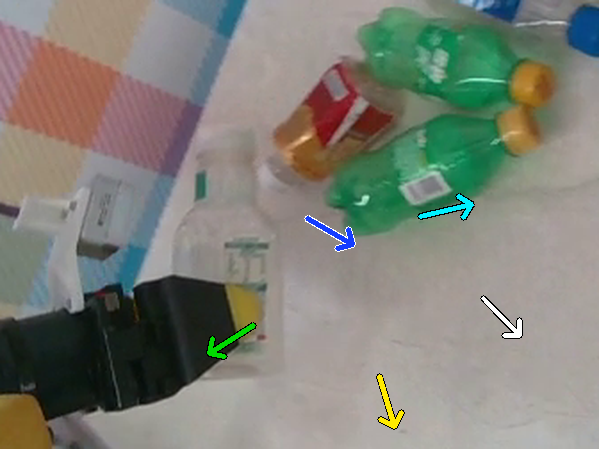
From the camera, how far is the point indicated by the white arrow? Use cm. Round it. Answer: 45
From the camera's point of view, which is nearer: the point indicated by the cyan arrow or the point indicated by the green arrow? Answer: point indicated by the green arrow
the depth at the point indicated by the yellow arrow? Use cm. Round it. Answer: 50
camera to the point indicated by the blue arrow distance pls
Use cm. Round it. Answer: 57
